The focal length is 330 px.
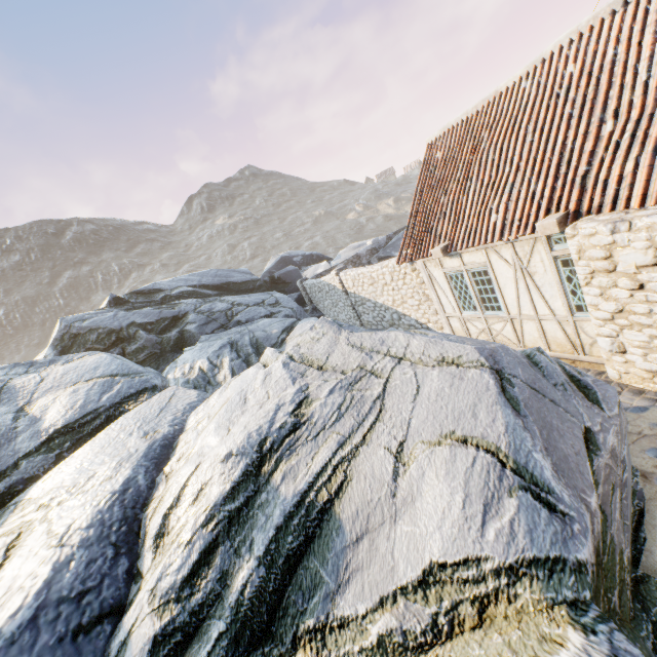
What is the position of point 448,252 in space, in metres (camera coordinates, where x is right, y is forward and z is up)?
(3.08, 8.47, 1.97)

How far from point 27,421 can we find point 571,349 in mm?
12380

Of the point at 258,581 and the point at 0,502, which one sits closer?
the point at 258,581

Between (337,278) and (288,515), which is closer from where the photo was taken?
(288,515)

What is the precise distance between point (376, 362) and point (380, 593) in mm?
2280

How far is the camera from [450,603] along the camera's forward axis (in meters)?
2.08

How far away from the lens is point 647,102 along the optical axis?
510cm

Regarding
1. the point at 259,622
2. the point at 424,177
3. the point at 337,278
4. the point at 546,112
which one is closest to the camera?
the point at 259,622

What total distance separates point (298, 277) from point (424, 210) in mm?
15371

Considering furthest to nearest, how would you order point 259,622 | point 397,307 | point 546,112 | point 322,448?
point 397,307
point 546,112
point 322,448
point 259,622

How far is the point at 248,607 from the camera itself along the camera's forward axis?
266cm

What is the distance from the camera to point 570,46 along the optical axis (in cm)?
667

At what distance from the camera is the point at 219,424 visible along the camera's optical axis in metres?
4.54

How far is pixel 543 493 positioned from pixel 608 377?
564 centimetres

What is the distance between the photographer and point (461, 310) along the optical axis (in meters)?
9.37

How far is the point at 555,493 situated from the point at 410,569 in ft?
3.60

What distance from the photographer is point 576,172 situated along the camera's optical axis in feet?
19.2

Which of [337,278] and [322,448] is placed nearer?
[322,448]

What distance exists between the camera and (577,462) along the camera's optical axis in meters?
2.39

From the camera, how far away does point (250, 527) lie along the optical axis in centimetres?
312

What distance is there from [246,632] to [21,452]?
6.78 meters

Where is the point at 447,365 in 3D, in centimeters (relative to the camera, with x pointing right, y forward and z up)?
(124, 343, -39)

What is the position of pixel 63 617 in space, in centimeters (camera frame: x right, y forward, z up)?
(-247, 306, -269)
